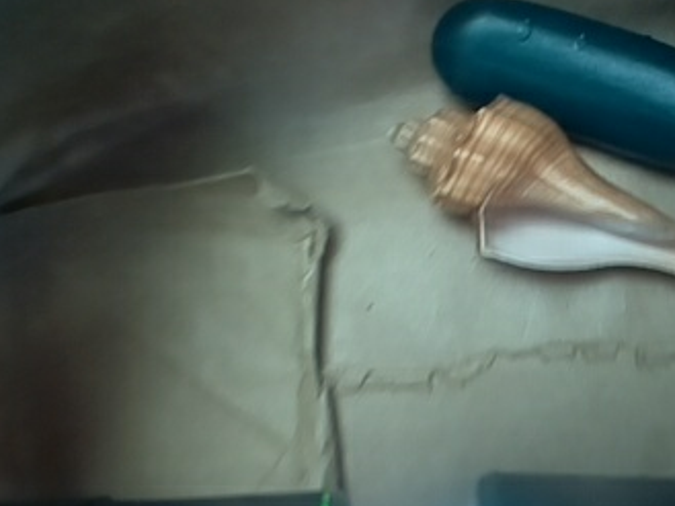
As the crow flies, the dark capsule near (591, 78) to the surface at (101, 345) is 140 millimetres.
The picture puts the dark capsule near (591, 78) at a depth of 151 millimetres.
The scene depth at the surface at (146, 171) is 183 millimetres.
